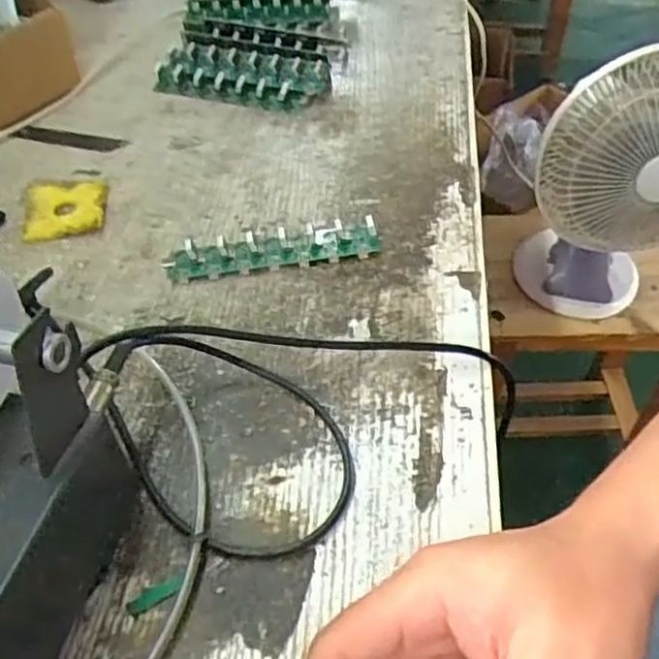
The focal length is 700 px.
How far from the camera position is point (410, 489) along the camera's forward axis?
0.349m

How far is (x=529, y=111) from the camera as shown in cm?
126.9

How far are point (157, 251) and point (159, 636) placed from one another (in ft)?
0.815

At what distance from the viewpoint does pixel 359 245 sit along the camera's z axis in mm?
459

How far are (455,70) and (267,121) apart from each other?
0.567 ft

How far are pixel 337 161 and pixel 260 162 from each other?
0.059 m

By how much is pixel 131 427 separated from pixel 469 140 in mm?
336

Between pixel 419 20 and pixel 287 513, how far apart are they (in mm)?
518

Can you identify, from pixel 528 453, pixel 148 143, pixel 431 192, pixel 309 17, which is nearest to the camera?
pixel 431 192

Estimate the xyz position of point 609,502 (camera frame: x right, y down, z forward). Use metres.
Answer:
(0.111, 0.069, 0.276)

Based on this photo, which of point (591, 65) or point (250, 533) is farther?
point (591, 65)

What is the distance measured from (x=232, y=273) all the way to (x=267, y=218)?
6.3cm

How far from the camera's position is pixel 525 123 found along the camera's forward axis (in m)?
1.193

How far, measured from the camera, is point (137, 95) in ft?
1.974

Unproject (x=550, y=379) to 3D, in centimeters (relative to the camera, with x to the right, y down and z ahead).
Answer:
(35.0, 7.9, 110.2)

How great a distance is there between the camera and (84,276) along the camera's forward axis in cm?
45.5

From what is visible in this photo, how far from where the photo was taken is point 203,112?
58.2 centimetres

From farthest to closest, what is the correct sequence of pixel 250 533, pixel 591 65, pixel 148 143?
pixel 591 65 > pixel 148 143 > pixel 250 533

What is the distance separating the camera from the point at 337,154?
1.741 feet

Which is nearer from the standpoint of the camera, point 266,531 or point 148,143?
point 266,531

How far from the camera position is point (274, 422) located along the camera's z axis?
37.8cm

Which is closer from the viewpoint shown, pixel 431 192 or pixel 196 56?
pixel 431 192

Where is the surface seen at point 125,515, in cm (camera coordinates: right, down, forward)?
(-10.0, 9.1, 34.0)
